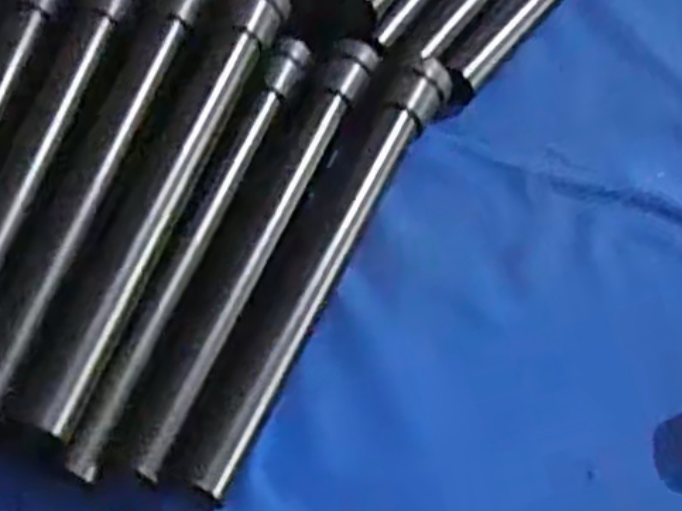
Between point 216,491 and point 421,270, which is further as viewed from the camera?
point 421,270

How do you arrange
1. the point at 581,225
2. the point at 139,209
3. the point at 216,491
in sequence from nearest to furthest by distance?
the point at 216,491
the point at 139,209
the point at 581,225

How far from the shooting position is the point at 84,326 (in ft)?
1.28

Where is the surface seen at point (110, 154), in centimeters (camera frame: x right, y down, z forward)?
(-10.6, -4.7, 42.9)

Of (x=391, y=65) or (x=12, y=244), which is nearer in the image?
(x=12, y=244)

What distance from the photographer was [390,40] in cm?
50.6

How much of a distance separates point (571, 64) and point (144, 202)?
25.2 centimetres

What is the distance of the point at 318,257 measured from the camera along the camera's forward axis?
43.4 cm

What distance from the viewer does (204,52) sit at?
0.45 m

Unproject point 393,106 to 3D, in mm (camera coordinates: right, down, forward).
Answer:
(26, -75, 475)

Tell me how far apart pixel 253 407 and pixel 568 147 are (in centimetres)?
21.9

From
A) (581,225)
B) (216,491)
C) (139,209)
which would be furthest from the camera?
(581,225)

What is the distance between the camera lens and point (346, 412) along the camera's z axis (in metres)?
0.42

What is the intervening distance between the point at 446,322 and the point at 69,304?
0.17 metres

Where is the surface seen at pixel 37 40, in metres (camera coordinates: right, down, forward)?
(-0.150, -0.107, 0.457)

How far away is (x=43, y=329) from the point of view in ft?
1.27

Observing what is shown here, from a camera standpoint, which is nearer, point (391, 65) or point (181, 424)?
point (181, 424)

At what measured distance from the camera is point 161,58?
453 millimetres

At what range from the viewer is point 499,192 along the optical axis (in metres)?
0.47

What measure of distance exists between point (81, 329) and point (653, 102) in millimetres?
322

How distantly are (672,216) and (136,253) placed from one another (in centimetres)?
26.4

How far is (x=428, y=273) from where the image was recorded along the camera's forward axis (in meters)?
0.45

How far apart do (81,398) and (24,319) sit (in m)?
0.04
